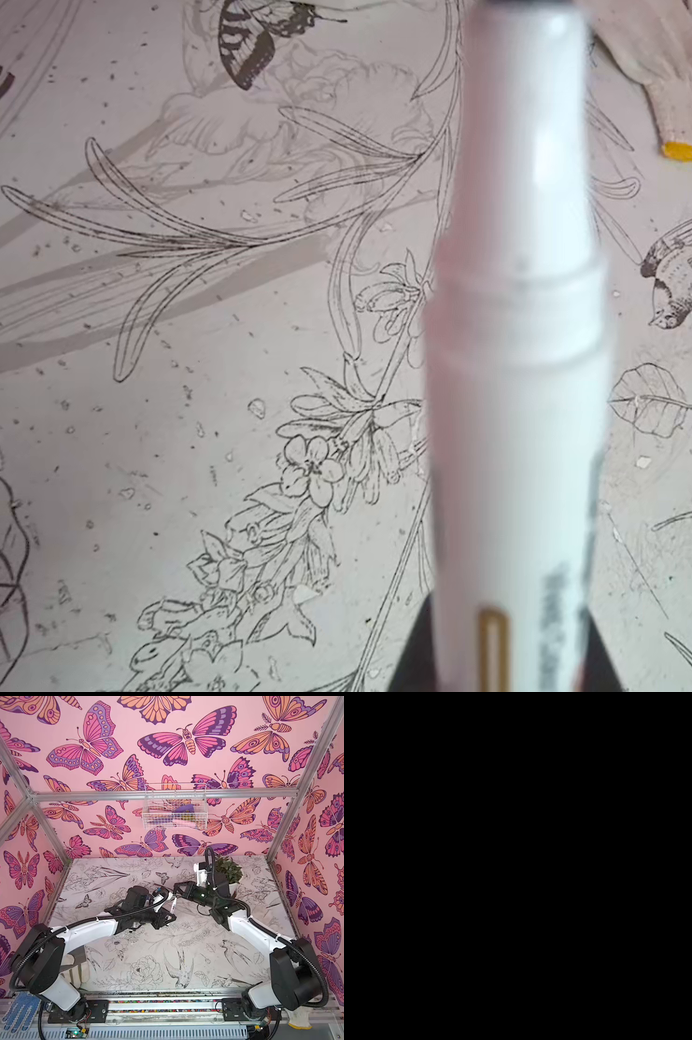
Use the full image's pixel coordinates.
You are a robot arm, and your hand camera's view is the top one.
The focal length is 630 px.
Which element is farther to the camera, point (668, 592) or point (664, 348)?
point (664, 348)

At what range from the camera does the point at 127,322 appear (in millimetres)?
232

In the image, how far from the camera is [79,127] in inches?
9.80

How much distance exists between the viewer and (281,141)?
26.7 cm

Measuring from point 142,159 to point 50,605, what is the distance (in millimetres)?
137

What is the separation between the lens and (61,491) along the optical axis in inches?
8.42

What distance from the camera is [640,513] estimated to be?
0.255 metres

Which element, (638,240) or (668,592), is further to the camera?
(638,240)

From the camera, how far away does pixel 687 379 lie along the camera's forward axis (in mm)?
282

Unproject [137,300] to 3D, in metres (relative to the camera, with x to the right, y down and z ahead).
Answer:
(-0.066, -0.016, 0.235)

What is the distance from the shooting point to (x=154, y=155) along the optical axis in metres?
0.252

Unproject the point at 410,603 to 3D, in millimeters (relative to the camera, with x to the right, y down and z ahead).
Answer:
(24, 81, 225)

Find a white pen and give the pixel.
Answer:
(516, 356)

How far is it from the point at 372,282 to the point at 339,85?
9.1cm

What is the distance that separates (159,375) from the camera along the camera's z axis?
229mm

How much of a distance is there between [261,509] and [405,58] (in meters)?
0.202

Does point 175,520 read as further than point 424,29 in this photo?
No

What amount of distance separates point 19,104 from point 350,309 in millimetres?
131
